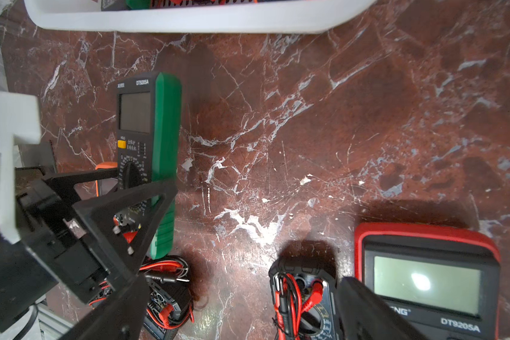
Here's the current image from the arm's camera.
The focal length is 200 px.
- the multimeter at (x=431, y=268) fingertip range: 15 centimeters
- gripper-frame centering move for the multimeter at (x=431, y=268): 14 centimeters right, then 4 centimeters down
